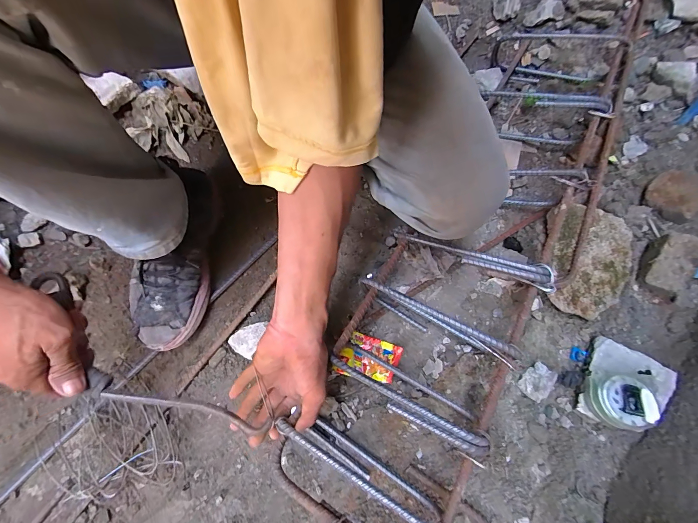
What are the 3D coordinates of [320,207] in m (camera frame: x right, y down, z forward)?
(-0.028, -0.054, 0.317)

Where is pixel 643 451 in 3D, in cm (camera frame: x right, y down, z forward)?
(35.0, 22.7, 37.5)

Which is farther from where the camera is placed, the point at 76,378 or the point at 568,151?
the point at 568,151

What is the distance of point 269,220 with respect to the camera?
0.558 meters

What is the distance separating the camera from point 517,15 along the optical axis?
72.4cm

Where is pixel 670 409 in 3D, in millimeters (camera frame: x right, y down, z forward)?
(379, 174, 373)

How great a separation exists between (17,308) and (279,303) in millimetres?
228

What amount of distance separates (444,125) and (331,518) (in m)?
0.401

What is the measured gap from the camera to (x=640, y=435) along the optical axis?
382mm

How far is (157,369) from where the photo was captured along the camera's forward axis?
46.4 centimetres

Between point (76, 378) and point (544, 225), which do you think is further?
point (544, 225)

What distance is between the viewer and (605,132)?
0.542 m

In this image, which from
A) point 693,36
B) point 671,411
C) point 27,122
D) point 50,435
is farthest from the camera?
point 693,36

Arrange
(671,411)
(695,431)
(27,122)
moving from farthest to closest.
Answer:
(671,411) > (695,431) > (27,122)

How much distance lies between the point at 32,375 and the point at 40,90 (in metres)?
0.245

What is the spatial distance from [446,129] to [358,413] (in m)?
0.365

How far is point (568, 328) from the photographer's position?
45.1 cm

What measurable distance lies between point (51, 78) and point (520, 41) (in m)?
0.822

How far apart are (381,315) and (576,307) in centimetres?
26.8

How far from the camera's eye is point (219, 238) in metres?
0.537

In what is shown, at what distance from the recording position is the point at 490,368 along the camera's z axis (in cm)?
43.6

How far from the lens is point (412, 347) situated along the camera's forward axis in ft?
1.520

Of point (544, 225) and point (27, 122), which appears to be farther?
point (544, 225)
